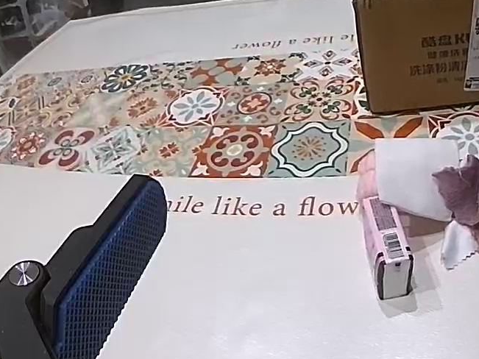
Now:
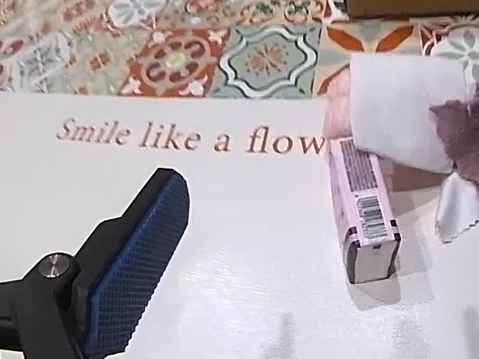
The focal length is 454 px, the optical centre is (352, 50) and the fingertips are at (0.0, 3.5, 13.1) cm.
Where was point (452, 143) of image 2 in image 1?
[450, 199]
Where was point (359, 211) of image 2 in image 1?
[384, 242]
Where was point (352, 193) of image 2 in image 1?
[379, 231]
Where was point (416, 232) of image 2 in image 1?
[427, 263]
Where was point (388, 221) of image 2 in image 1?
[404, 247]
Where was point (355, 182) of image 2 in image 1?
[381, 224]
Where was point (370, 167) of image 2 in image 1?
[391, 214]
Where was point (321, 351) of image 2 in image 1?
[359, 347]
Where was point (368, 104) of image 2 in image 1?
[390, 175]
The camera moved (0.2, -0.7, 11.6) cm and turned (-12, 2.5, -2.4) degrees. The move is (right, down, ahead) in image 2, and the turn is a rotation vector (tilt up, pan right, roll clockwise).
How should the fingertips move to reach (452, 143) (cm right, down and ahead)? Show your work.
In image 1: (450, 199)
Lens distortion: too large to triangulate
Estimated depth ≈ 27.1 cm
Right of the camera ≈ 6.2 cm
Down from the camera ≈ 5.7 cm
Offset = (right, down, depth) − fingertips = (6.2, 5.7, 27.1) − (0.0, 3.5, 13.1) = (6.2, 2.2, 14.0) cm
Between the fingers? no
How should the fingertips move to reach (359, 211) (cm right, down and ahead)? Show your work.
In image 1: (384, 242)
Lens distortion: too large to triangulate
Estimated depth ≈ 21.9 cm
Right of the camera ≈ 0.4 cm
Down from the camera ≈ 8.1 cm
Offset = (right, down, depth) − fingertips = (0.4, 8.1, 21.9) − (0.0, 3.5, 13.1) = (0.4, 4.6, 8.8) cm
Between the fingers? no
